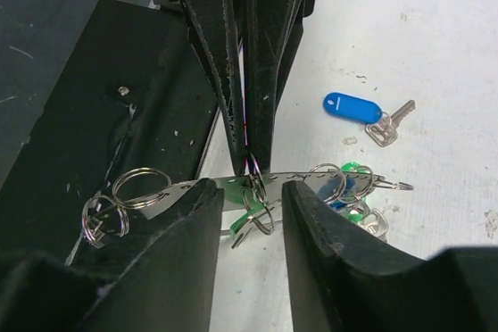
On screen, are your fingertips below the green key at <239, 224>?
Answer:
no
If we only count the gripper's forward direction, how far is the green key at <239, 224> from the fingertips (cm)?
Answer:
approximately 5.3 cm
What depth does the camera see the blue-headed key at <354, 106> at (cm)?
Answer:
approximately 32.1 cm
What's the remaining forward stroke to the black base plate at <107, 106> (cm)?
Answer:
approximately 14.1 cm
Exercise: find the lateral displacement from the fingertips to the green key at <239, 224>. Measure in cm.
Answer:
left 1.1 cm
